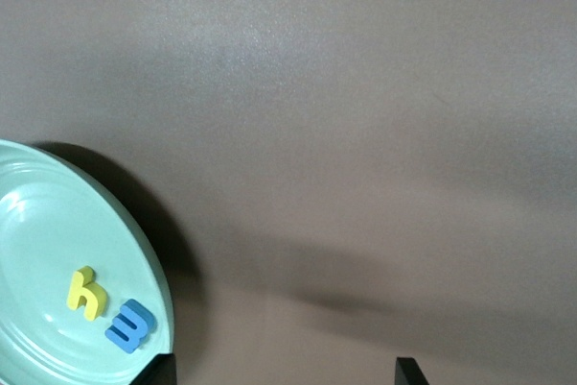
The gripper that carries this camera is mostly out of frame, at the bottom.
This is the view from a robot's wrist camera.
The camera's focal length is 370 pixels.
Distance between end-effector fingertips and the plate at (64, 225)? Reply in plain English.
Distance is 18.3 cm.
